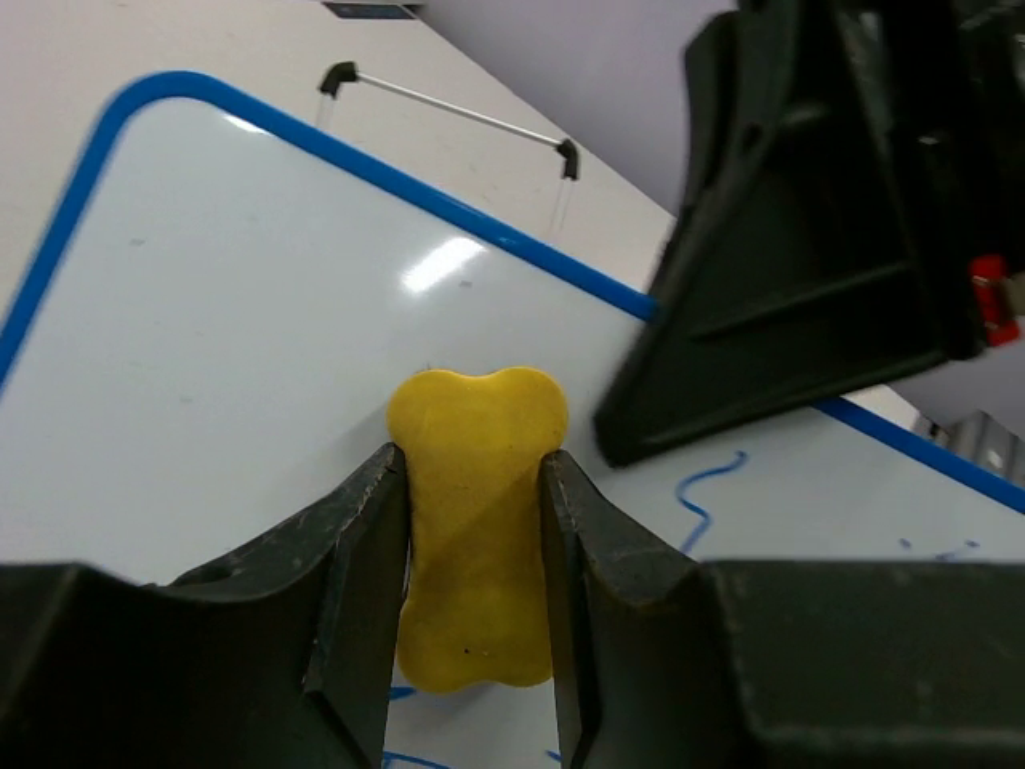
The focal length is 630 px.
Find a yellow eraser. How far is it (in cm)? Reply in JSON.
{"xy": [474, 436], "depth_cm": 13.6}
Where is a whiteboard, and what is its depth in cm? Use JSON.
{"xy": [241, 281], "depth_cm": 14.4}
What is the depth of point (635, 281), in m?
0.513
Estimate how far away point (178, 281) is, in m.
0.143
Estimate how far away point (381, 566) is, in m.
0.114
